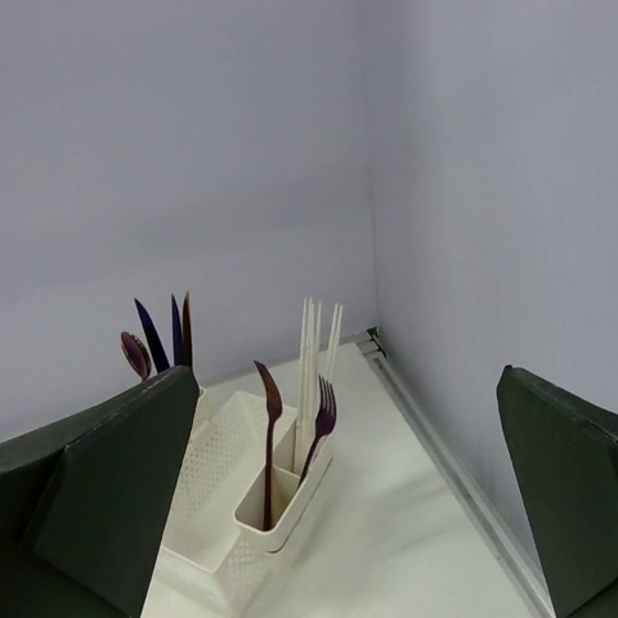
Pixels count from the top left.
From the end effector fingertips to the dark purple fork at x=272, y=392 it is 13.1 inches.
